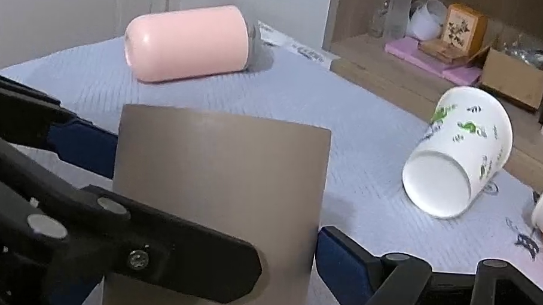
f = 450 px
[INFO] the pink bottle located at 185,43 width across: 60 millimetres
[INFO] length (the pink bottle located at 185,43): 119 millimetres
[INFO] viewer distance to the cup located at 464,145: 253 millimetres
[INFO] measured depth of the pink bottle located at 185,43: 378 millimetres
